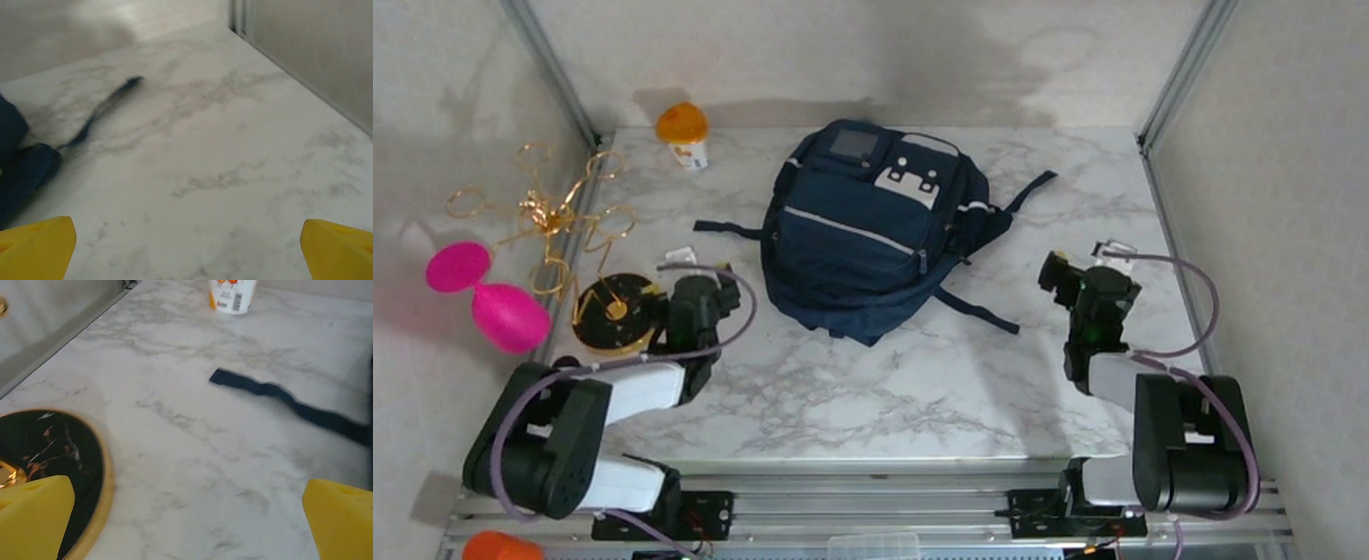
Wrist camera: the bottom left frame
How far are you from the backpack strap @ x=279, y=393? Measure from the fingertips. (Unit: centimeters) Around 18.1 centimetres, I'd say.
